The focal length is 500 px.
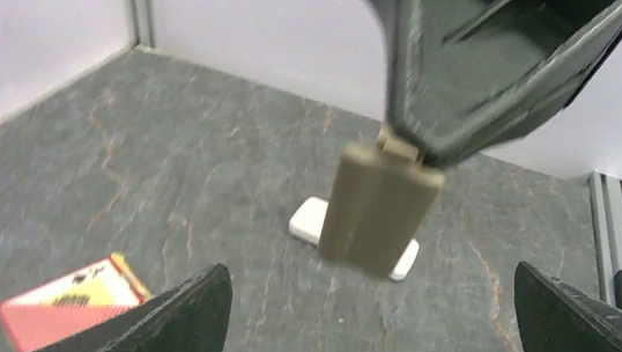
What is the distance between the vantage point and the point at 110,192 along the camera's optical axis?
553 millimetres

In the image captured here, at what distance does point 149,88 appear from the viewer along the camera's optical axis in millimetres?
719

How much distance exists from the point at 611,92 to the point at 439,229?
0.31m

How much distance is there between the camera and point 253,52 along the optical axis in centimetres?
79.3

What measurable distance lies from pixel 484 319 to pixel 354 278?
0.446ft

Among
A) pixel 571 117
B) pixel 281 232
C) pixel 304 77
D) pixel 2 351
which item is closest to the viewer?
pixel 2 351

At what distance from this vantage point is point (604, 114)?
2.108 feet

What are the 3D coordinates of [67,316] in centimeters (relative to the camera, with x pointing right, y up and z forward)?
(-18.8, -11.0, 40.9)

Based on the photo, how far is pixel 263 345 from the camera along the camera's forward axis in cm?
42.6

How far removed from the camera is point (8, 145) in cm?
59.5

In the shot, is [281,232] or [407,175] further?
[281,232]

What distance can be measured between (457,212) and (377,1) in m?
0.46

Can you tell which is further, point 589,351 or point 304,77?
point 304,77

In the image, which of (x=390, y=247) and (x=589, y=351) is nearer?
(x=589, y=351)

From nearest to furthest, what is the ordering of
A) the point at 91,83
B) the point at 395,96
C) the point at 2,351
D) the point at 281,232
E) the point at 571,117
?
the point at 395,96, the point at 2,351, the point at 281,232, the point at 571,117, the point at 91,83

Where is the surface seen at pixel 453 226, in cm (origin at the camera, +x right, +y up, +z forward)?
(16.8, -5.9, 56.8)

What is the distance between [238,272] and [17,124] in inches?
13.27

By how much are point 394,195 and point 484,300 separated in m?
0.42

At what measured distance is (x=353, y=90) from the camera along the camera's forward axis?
0.76 metres

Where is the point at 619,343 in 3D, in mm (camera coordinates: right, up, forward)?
(54, -29, 79)

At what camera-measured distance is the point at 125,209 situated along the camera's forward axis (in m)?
0.54

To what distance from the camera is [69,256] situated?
0.48 metres

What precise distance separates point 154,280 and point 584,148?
0.59 meters
